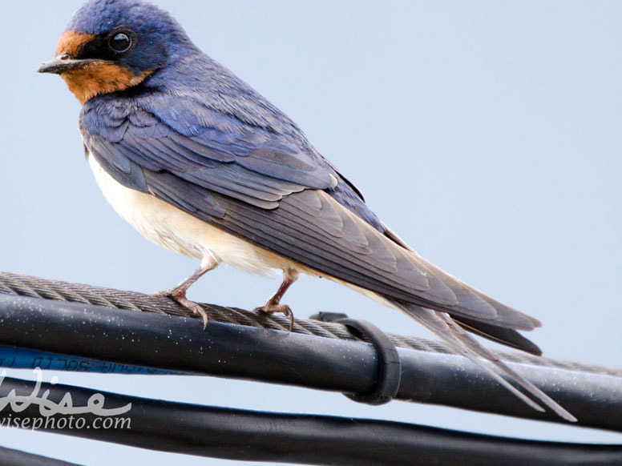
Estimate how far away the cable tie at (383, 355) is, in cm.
341.1
